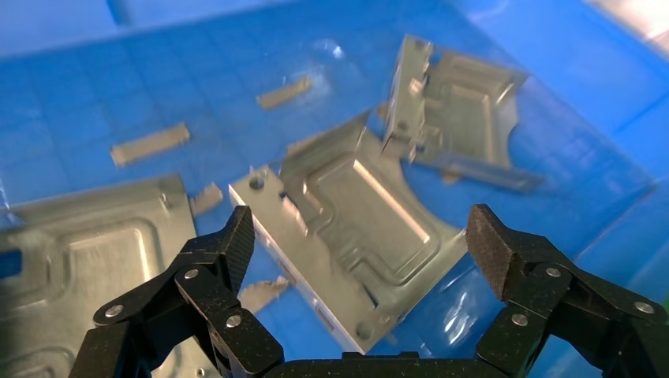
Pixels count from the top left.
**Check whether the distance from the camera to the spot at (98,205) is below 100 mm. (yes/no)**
No.

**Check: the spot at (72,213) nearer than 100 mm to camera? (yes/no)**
No.

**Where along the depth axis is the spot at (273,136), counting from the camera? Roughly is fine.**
268 mm.

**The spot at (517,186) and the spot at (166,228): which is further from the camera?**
The spot at (517,186).

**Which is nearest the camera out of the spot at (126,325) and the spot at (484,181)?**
The spot at (126,325).

